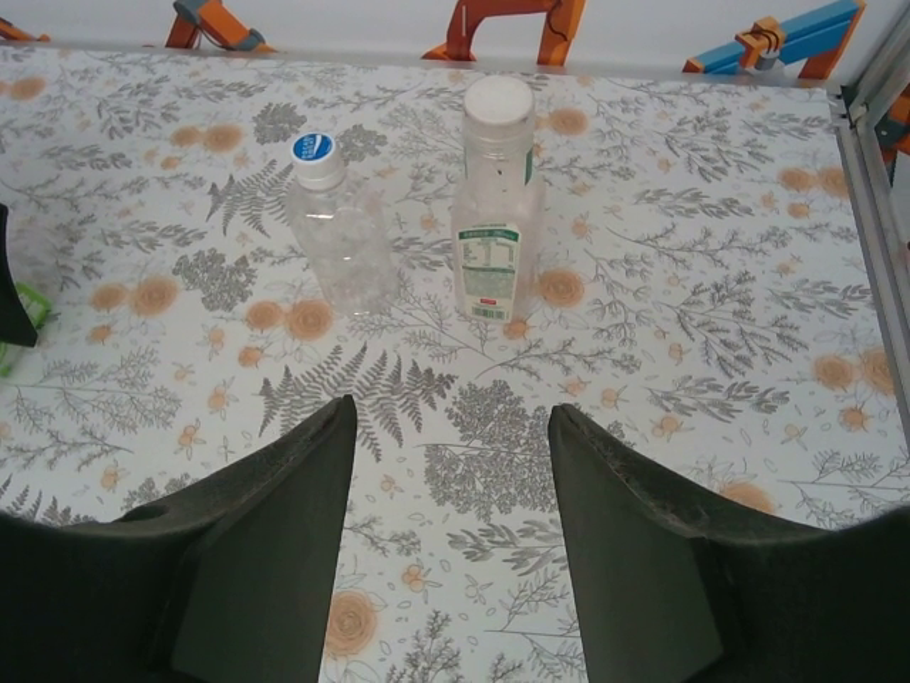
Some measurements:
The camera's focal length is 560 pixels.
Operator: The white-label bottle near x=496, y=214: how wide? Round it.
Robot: 0.06 m
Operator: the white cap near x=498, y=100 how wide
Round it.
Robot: 0.04 m
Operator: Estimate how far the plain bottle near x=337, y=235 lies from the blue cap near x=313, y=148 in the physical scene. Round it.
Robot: 0.06 m
